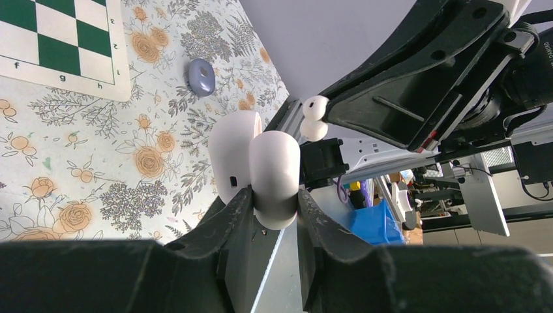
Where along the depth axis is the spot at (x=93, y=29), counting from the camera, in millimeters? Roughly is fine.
340 mm
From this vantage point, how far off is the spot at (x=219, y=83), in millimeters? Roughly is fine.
524 mm
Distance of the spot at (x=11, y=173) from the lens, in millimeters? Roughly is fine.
241 mm
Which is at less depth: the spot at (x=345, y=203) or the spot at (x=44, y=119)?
The spot at (x=44, y=119)
